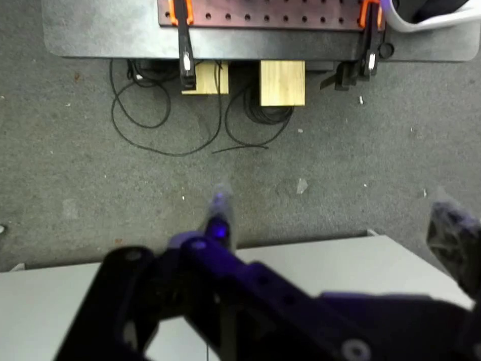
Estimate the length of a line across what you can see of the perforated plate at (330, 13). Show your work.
Real span: about 19.6 cm
Edge pixels: (193, 13), (359, 13)
Span in pixels = 359 - 193 = 166 px
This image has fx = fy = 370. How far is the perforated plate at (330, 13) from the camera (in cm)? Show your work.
Distance from the camera = focal length * real span / span in pixels = 370 * 19.6 / 166 = 43.7 cm
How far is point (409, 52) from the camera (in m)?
0.47
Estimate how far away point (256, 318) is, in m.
0.09
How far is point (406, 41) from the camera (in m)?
0.46
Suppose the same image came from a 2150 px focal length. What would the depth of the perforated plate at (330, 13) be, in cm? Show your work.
Distance from the camera = focal length * real span / span in pixels = 2150 * 19.6 / 166 = 253.9 cm
